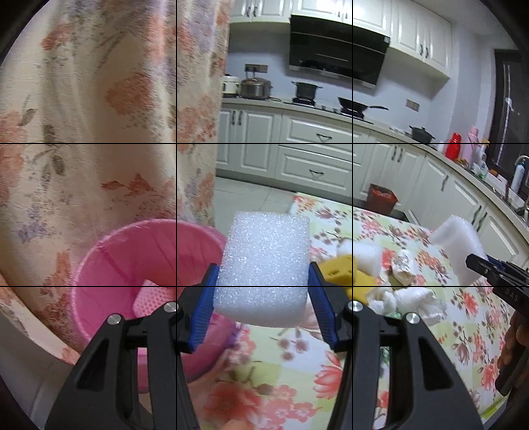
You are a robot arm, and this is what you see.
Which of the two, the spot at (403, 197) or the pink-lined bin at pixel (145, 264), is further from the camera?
the spot at (403, 197)
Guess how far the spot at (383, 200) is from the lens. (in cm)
143.5 centimeters
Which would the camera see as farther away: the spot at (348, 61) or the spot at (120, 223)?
the spot at (348, 61)
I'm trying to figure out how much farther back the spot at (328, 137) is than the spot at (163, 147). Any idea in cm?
119.5 centimeters
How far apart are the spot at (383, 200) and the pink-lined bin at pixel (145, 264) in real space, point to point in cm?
163.8 centimeters
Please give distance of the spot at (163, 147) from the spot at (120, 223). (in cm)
15.6 centimeters
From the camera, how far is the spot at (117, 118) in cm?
21.8 centimeters
